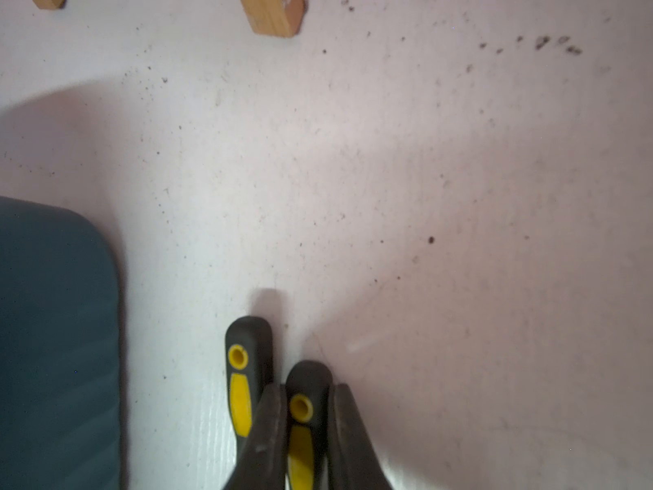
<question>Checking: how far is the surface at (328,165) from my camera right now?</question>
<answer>10.3 cm</answer>
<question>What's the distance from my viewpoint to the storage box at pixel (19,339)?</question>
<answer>9.2 cm</answer>
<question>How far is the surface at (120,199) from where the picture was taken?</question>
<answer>13.7 cm</answer>
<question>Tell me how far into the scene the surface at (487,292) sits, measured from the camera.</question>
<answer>8.6 cm</answer>
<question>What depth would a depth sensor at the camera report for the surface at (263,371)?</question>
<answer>9.8 cm</answer>
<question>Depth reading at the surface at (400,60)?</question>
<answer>9.5 cm</answer>
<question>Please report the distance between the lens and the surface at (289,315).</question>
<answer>10.6 cm</answer>
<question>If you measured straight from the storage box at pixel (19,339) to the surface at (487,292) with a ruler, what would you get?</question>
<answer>15.8 cm</answer>
